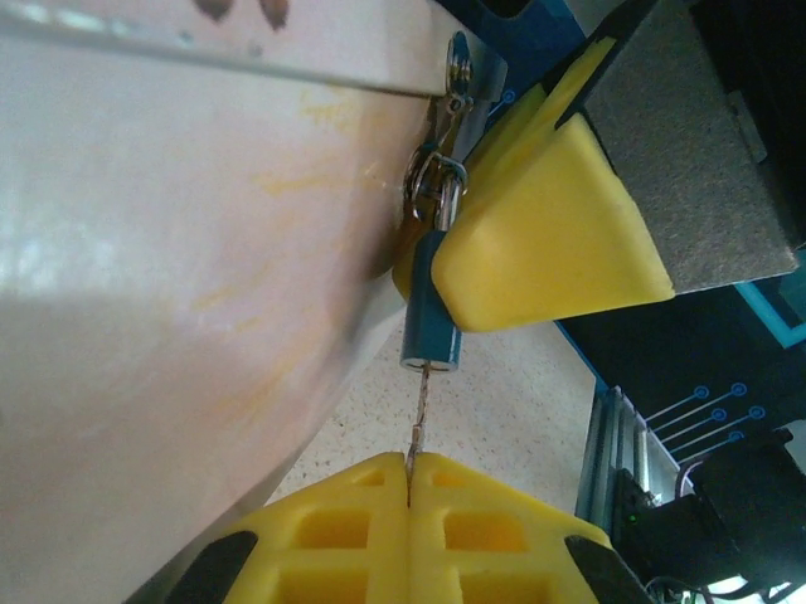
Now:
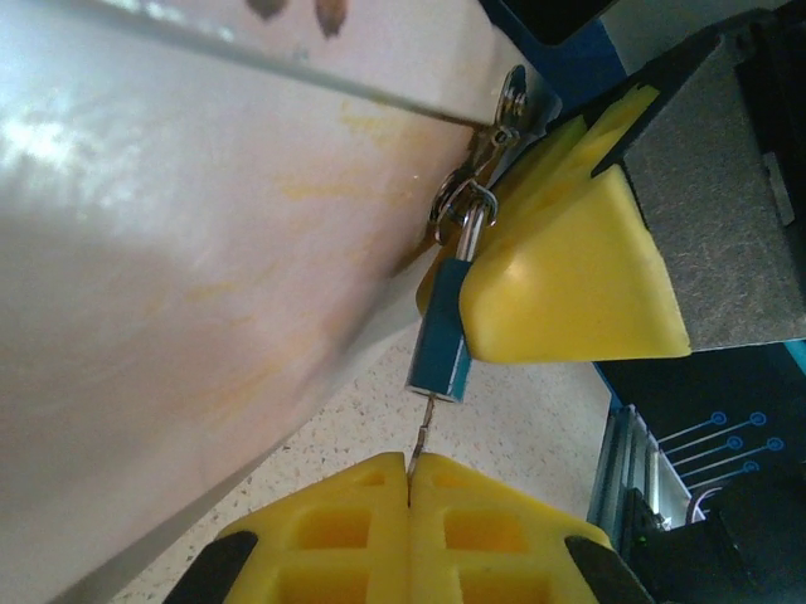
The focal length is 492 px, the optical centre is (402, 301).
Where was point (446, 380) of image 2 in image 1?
moved
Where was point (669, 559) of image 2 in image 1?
[659, 535]
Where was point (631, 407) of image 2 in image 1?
[617, 388]
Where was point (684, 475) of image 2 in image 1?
[673, 450]
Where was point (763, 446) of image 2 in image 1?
[746, 415]
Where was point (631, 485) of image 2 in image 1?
[620, 466]
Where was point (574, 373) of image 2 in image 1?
[557, 361]
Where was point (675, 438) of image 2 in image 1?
[662, 415]
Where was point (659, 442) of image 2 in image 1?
[646, 420]
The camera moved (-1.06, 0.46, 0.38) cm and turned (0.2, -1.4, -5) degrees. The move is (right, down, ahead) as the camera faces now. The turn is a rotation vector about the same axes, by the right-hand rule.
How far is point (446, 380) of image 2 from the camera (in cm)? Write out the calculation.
In image 1: it moved, so can't triangulate
Depth ≈ 8.7 cm
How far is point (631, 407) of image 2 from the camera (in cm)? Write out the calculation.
In image 1: (617, 388)
Lens distortion: small
Without the rotation = (617, 388) rotated by (-0.2, 1.4, 5) degrees = (623, 410)
Parallax in x = 623 − 631 = -8 px, too small to triangulate
Depth ≈ 68.3 cm
